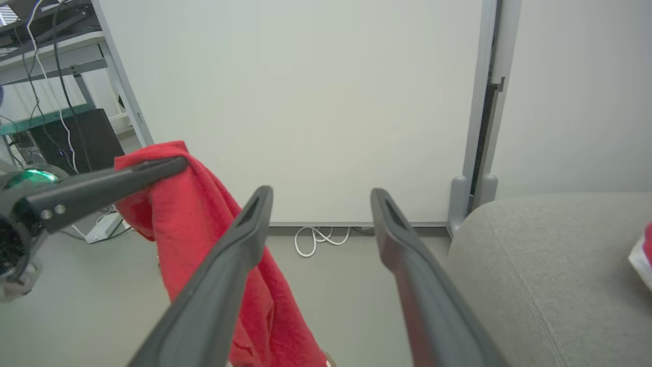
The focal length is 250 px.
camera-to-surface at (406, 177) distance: 0.738 m
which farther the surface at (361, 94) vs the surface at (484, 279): the surface at (361, 94)
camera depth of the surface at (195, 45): 0.650 m
